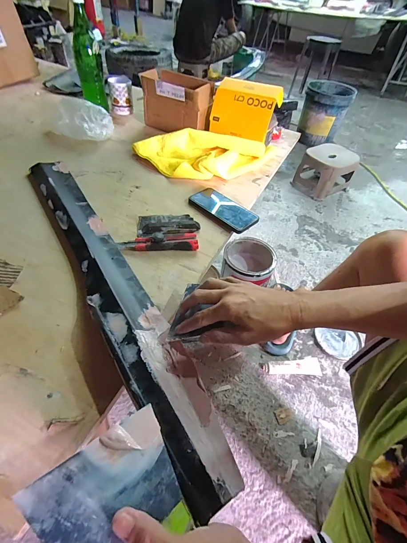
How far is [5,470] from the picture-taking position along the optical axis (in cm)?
28.9

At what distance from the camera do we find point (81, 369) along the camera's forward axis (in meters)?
0.368

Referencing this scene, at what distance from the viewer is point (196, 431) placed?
304 mm

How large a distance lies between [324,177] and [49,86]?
1.286 m

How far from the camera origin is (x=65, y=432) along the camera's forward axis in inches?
12.39

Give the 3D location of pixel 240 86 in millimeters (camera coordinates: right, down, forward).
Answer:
(111, -554, 792)

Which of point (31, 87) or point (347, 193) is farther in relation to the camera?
point (347, 193)

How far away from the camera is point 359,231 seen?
1.256m

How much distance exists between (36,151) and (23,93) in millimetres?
527

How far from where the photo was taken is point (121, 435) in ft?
0.785

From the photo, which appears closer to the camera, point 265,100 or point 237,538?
point 237,538

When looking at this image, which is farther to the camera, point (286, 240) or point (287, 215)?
point (287, 215)

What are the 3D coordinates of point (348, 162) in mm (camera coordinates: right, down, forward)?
(749, -561, 1366)

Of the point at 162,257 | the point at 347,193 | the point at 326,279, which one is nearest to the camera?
the point at 162,257

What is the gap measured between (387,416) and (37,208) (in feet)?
2.488

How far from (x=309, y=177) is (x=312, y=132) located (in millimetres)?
443

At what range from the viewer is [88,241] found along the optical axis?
0.497m

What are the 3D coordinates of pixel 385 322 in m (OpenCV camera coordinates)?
(0.221, 0.062, 0.323)

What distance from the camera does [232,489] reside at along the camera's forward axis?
27.5 centimetres

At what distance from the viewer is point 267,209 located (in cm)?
132.2

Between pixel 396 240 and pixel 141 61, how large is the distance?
268.8 centimetres

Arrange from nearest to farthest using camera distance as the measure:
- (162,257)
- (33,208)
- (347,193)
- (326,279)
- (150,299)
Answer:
1. (150,299)
2. (162,257)
3. (33,208)
4. (326,279)
5. (347,193)

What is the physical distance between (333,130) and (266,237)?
1.180 metres
